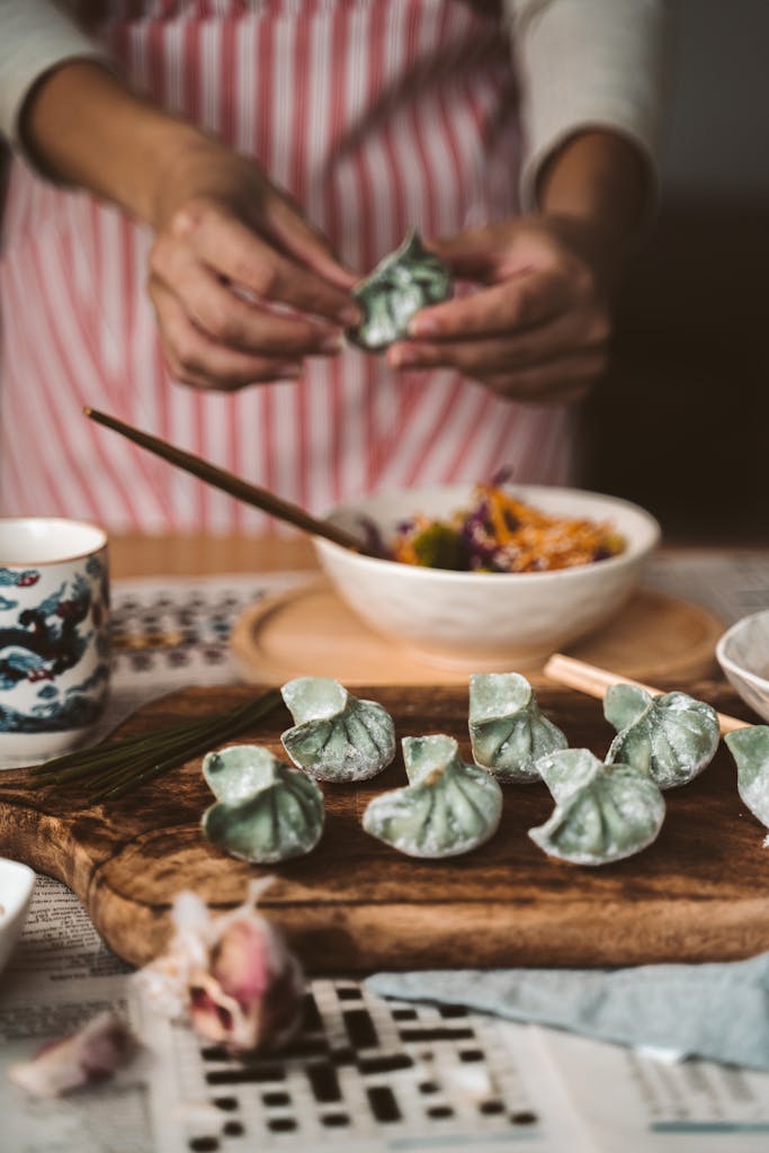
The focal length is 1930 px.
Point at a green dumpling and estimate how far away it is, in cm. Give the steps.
Position in the image: (436, 803)
Edge pixels: (367, 831), (493, 778)
Apparent size = √((493 − 367)² + (831 − 778)²) = 137 px
Physical size ≈ 5.2 cm
Distance from the camera = focal length × physical size / apparent size = 1930 × 5.2 / 137 = 73.3 cm
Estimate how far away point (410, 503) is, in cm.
107.9
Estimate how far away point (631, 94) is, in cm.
117.8
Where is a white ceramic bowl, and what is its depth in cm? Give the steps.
Position in the image: (486, 598)
Edge pixels: (334, 584), (638, 578)
Apparent size = √((638 − 334)² + (584 − 578)²) = 304 px
Physical size ≈ 14.9 cm
Distance from the camera = focal length × physical size / apparent size = 1930 × 14.9 / 304 = 94.6 cm
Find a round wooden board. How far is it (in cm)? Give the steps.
Position in the image: (373, 660)
Edge pixels: (231, 642), (715, 642)
Apparent size = 715 − 231 = 484 px
Physical size ≈ 25.1 cm
Distance from the camera = focal length × physical size / apparent size = 1930 × 25.1 / 484 = 100.1 cm
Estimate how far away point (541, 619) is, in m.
0.936
